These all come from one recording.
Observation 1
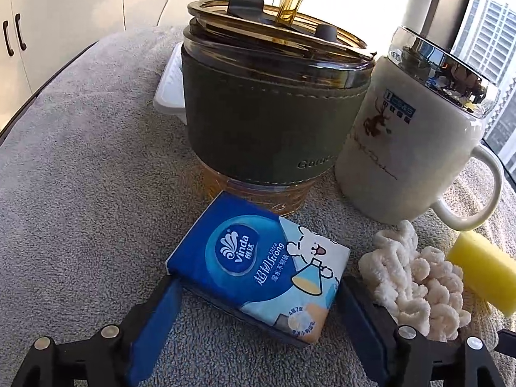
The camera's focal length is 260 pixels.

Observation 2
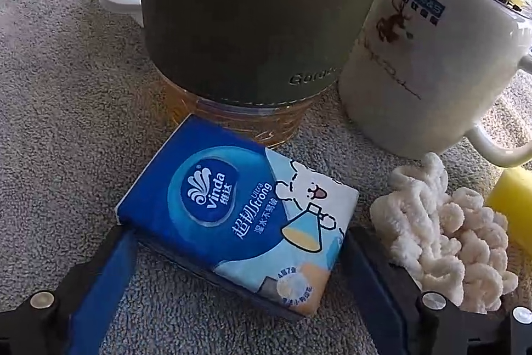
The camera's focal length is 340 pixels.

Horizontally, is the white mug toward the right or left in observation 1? right
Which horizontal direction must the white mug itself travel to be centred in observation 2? left
